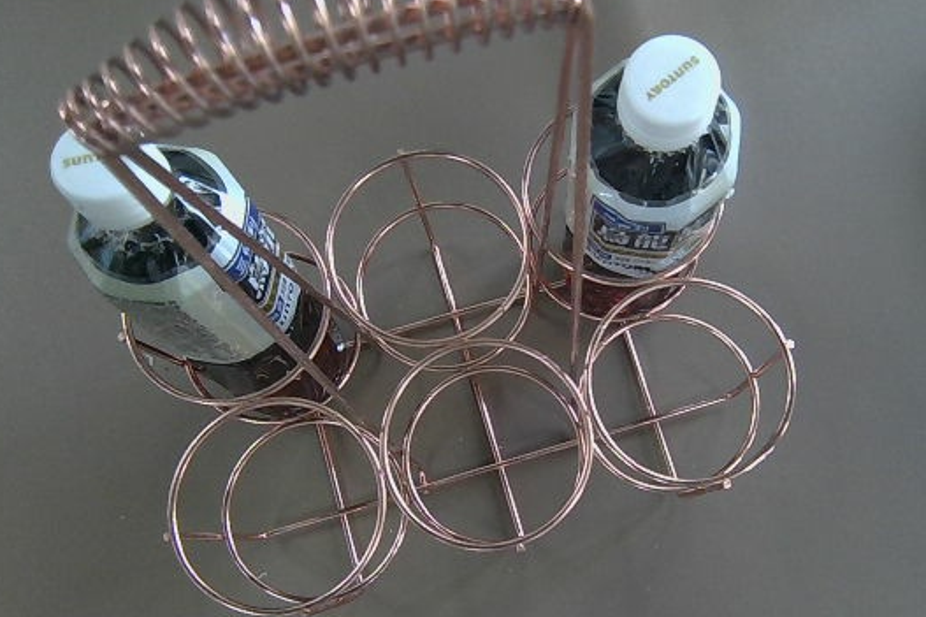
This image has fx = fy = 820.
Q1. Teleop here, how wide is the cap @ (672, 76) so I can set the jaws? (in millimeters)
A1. 29mm

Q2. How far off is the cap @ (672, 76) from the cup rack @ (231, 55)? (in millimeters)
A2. 153mm

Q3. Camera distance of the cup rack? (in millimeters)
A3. 131mm

